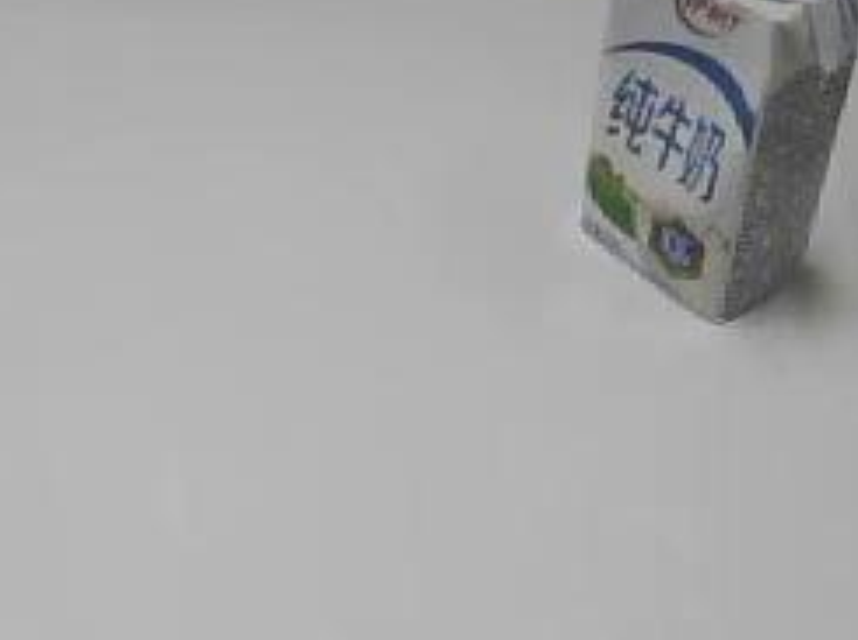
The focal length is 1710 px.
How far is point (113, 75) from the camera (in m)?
0.612
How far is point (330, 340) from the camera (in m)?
0.518
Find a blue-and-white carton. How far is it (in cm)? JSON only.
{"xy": [737, 19], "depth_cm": 46.1}
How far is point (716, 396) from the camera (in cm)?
50.1
